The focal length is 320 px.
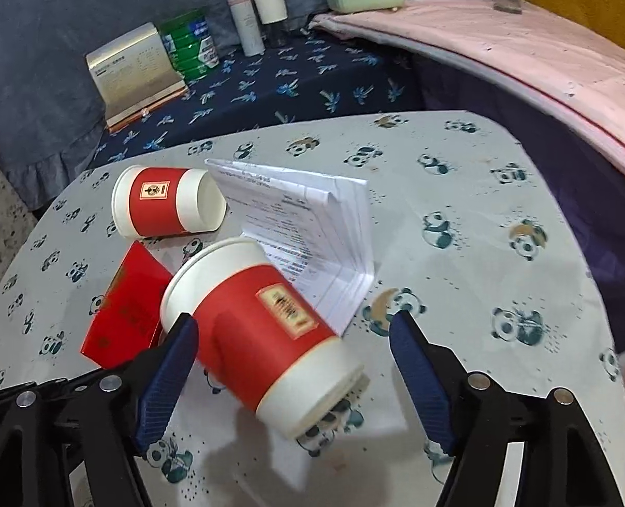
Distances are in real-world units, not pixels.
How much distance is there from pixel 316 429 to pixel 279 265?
0.371 ft

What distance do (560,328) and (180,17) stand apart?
90.3cm

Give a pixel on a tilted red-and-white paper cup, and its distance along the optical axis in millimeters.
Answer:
(261, 329), 124 millimeters

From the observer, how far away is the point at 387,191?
0.248m

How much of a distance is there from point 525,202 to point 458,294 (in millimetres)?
111

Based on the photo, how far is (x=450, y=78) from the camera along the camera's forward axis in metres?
0.555

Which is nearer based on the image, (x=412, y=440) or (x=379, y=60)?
(x=412, y=440)

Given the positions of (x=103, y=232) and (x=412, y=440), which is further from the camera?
(x=103, y=232)

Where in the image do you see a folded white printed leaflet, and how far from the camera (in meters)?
[308, 230], 0.179 meters

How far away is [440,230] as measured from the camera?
21.3cm

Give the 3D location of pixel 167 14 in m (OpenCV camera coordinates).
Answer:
(-0.374, -0.626, 0.606)

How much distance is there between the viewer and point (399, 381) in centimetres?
15.5

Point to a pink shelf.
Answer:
[551, 65]

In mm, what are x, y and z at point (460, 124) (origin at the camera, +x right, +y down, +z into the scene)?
(161, -136, 299)

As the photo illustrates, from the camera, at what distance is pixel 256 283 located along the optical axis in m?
0.135

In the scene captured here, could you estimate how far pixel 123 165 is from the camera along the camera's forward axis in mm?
404

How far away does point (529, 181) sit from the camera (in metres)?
0.227

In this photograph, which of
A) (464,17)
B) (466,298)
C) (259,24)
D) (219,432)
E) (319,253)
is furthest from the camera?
(259,24)

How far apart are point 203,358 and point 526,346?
170mm

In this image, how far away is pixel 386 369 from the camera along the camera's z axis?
0.527ft
